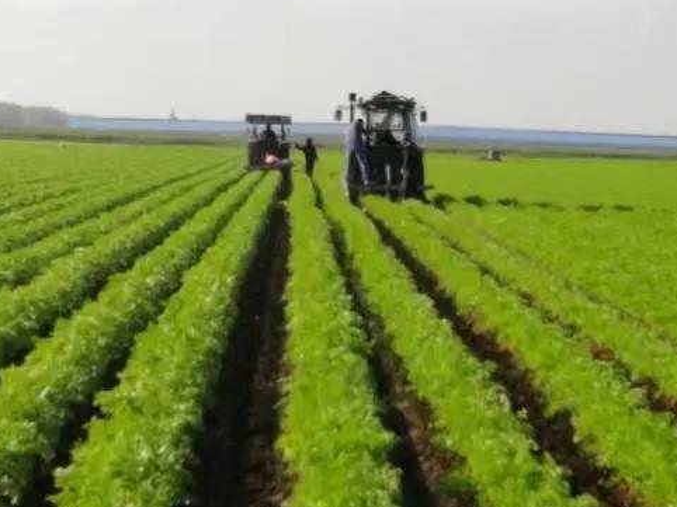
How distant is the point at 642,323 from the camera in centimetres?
2048

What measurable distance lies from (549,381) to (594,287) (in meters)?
9.83

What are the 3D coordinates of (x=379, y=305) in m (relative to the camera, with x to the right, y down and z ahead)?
(0.72, 0.90, 20.42)

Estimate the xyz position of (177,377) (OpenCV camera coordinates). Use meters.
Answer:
(-1.85, 1.42, 13.67)

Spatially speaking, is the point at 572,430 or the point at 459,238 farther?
the point at 459,238

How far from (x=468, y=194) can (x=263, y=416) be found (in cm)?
3959

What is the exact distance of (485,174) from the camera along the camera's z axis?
7460 cm

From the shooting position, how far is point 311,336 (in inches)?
651

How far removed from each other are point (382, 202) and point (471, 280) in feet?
66.3

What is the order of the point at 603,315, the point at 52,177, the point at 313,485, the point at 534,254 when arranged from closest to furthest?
the point at 313,485 < the point at 603,315 < the point at 534,254 < the point at 52,177

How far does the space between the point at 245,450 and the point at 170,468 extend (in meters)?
1.88

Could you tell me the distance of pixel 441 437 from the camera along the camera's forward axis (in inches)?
493

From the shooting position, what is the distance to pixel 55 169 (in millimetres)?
62590

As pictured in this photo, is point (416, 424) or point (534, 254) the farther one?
point (534, 254)

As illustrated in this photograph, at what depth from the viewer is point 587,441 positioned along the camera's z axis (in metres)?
12.8

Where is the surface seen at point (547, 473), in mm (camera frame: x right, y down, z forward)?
(1907, 2016, 10750)

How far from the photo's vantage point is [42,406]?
12.3 m

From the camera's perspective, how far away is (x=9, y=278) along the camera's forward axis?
69.6 feet

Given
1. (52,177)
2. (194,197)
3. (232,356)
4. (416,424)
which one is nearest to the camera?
(416,424)

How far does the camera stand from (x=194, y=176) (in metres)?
59.2

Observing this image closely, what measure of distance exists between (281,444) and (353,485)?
1.89m

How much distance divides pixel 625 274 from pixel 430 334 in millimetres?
10616

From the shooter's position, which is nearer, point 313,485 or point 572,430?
point 313,485
